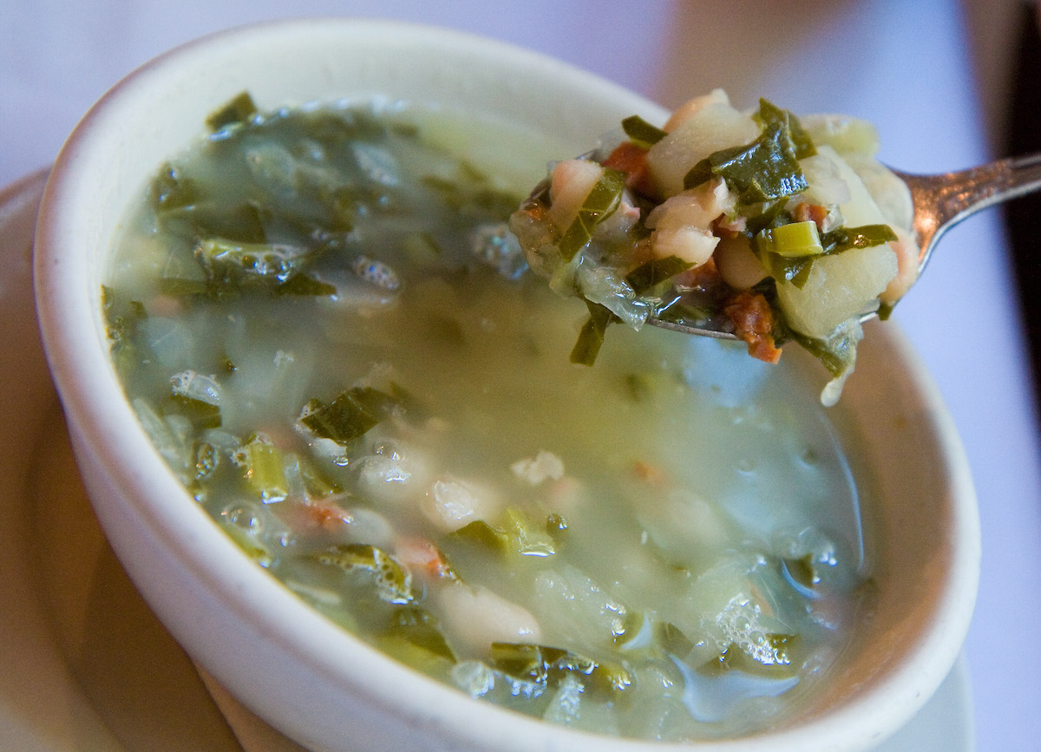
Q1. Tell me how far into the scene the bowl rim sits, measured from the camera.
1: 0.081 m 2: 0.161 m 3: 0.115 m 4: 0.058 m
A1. 2

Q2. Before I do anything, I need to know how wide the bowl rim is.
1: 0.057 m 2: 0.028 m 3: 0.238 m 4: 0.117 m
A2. 4

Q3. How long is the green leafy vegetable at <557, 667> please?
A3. 0.018 m.

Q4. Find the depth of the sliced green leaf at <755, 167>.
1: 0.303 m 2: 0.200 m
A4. 2

